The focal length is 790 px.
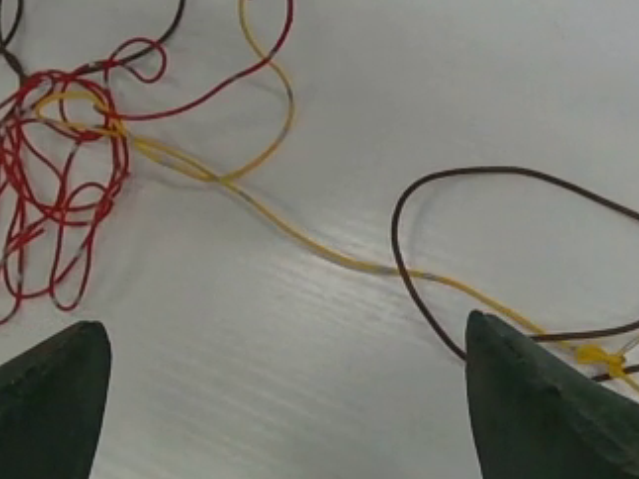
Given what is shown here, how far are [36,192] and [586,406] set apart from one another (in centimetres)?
22.0

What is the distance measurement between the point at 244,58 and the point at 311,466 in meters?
0.133

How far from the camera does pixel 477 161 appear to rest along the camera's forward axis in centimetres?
23.7

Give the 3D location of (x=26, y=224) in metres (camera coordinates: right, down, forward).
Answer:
(-0.101, -0.005, 0.268)

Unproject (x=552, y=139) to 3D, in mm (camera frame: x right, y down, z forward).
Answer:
(69, -30, 233)

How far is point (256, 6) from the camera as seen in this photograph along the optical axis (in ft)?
0.872

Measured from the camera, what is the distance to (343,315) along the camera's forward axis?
237 mm

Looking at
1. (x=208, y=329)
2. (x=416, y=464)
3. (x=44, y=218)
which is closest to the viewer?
(x=416, y=464)

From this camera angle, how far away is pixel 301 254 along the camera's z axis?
0.243 m

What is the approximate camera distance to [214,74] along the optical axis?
264mm

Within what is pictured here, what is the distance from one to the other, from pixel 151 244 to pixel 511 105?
4.81 inches

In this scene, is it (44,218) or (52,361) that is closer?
(52,361)

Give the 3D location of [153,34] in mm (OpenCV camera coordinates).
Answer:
(-58, -72, 273)

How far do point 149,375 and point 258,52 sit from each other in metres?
0.112

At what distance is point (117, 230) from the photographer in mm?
260

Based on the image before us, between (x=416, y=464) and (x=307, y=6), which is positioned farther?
(x=307, y=6)

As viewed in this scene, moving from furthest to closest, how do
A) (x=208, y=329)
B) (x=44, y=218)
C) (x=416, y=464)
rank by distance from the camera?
(x=44, y=218) > (x=208, y=329) > (x=416, y=464)

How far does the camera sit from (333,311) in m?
0.237

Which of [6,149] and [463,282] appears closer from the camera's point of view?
[463,282]

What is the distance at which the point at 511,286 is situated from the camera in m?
0.227

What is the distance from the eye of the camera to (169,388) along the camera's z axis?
0.801ft

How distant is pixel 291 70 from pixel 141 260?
0.261ft

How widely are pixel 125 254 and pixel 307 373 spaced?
0.073 metres
